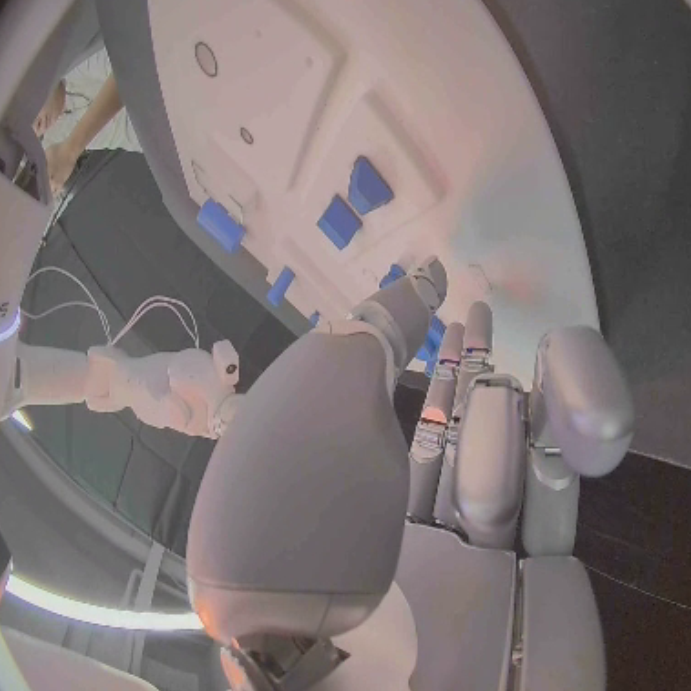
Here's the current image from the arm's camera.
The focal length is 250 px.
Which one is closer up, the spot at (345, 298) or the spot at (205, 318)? the spot at (345, 298)
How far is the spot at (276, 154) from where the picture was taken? 151 mm
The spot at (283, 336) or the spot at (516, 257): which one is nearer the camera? the spot at (516, 257)
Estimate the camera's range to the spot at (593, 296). 81 mm
